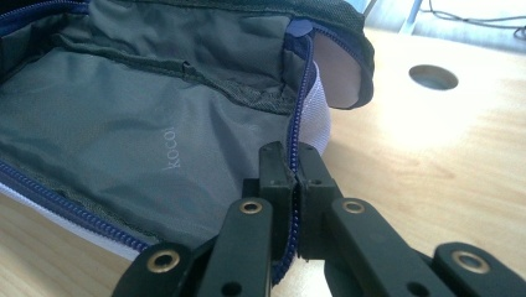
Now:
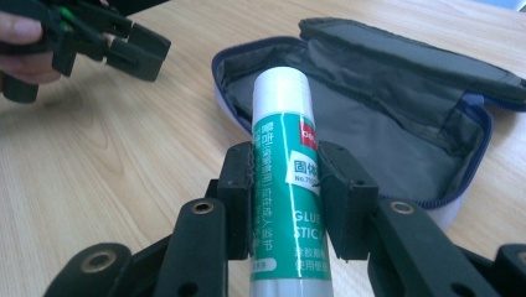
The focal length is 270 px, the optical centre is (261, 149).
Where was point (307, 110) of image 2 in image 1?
moved
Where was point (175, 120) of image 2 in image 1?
out of view
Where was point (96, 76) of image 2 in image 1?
out of view
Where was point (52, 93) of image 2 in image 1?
out of view
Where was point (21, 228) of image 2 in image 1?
out of view
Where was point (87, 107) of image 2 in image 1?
out of view
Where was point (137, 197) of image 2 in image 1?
out of view
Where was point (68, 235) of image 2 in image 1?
out of view
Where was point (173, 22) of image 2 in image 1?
out of view
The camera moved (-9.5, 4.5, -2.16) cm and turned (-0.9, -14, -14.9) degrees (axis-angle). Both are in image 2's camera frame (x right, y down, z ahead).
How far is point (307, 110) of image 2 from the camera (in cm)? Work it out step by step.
Same point in image 1: it moved, so can't triangulate
Estimated depth: about 11.3 cm
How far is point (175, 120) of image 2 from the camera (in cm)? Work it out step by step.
Same point in image 1: out of view, so can't triangulate
Estimated depth: about 25.9 cm
